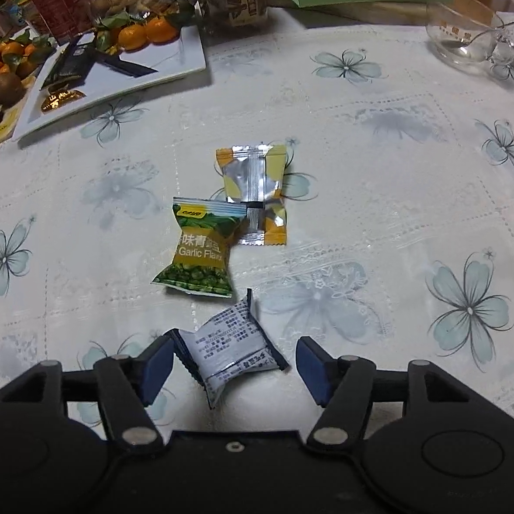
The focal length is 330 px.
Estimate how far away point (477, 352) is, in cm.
17.0
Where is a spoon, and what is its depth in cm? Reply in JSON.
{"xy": [450, 44], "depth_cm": 26.3}
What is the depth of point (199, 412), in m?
0.189
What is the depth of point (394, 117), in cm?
25.0
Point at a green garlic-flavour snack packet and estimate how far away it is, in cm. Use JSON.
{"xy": [198, 269], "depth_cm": 20.2}
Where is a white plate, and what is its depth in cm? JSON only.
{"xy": [178, 58], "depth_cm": 31.9}
